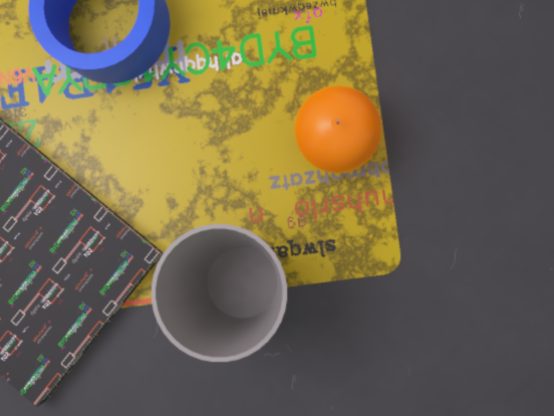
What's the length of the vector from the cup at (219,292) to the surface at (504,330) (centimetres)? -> roughly 23.3 cm
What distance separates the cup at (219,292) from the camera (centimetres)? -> roughly 55.4 cm
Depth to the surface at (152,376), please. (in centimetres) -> roughly 56.1 cm
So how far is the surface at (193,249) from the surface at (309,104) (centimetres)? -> roughly 13.9 cm
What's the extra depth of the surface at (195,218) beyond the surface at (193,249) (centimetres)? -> roughly 7.5 cm
